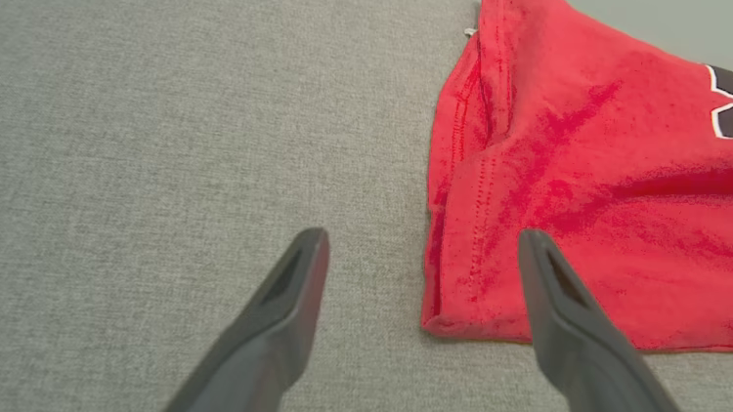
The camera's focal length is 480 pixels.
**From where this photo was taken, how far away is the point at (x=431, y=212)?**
20.7 centimetres

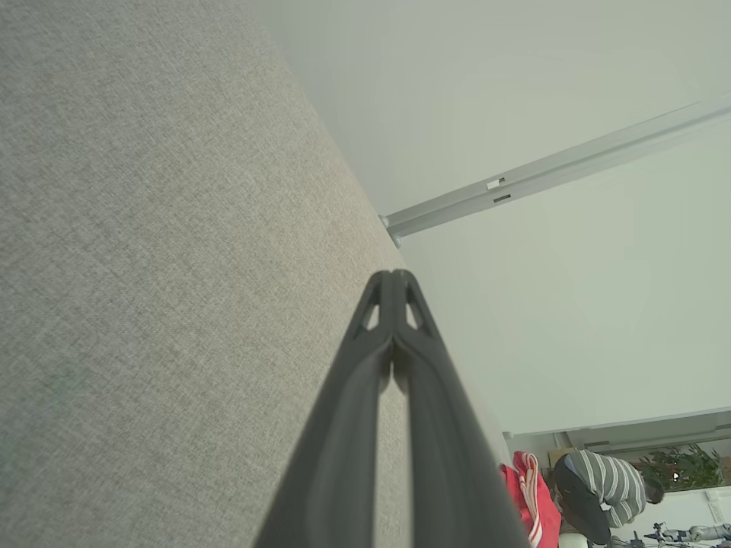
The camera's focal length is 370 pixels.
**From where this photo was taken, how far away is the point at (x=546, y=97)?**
55.4 centimetres

